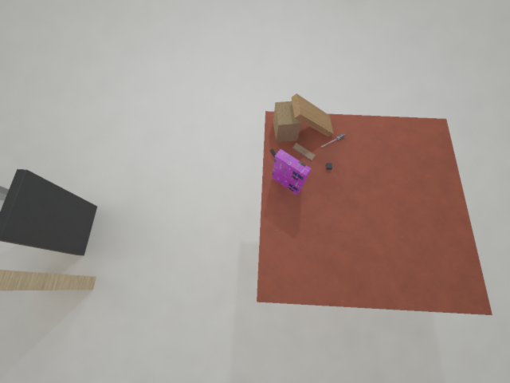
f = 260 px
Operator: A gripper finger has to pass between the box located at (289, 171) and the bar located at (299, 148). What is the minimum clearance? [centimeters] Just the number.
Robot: 14
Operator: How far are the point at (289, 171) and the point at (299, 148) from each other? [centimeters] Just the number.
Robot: 25
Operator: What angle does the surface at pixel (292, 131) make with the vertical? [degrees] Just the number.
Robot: 0
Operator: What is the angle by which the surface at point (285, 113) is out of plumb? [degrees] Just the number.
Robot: 90
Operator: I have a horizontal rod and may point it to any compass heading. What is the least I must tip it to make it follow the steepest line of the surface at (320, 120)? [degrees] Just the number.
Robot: 43
